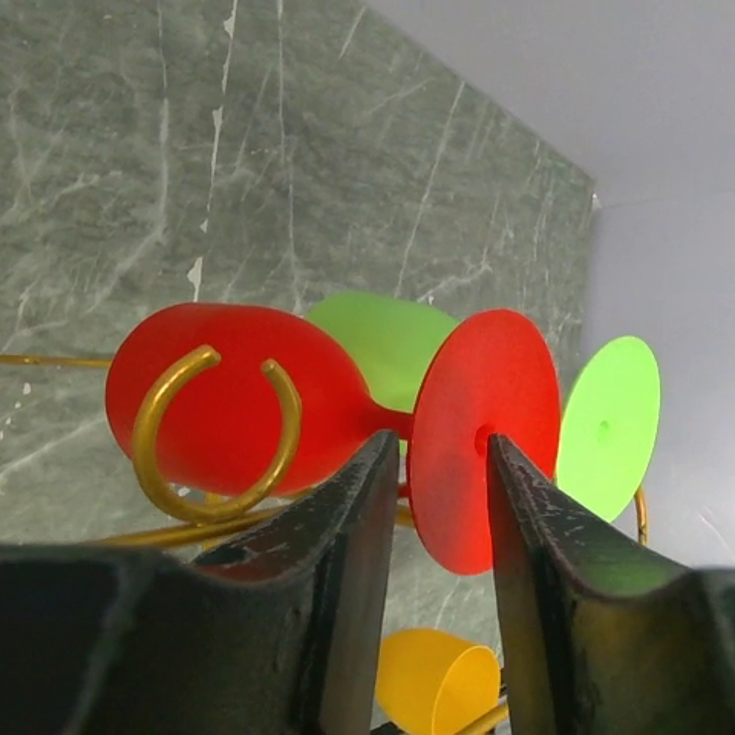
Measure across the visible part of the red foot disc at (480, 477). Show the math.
Actual size ≈ 7.3 cm
Edges: (470, 574), (498, 309)
Size in the image = √((498 − 470)² + (574 − 309)²) = 266 px
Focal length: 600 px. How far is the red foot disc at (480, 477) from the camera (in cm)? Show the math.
Depth = focal length × actual size ÷ size in the image = 600 × 7.3 ÷ 266 = 16.5 cm
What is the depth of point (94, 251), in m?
0.392
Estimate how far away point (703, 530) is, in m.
0.802
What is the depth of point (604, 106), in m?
0.685
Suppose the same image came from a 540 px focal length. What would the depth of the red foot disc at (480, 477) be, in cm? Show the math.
Depth = focal length × actual size ÷ size in the image = 540 × 7.3 ÷ 266 = 14.8 cm
